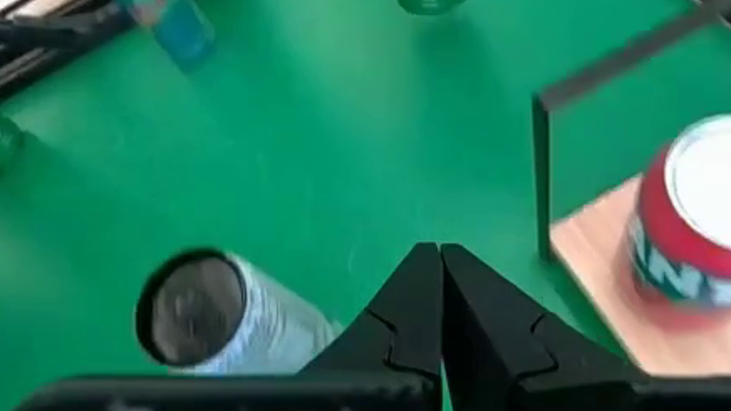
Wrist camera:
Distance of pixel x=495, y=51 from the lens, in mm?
445
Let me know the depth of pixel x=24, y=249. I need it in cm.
50.2
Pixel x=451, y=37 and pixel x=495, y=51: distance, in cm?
4.2
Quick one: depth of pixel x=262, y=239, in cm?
43.4
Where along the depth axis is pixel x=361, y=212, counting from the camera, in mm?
418
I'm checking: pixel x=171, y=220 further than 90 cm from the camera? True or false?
false
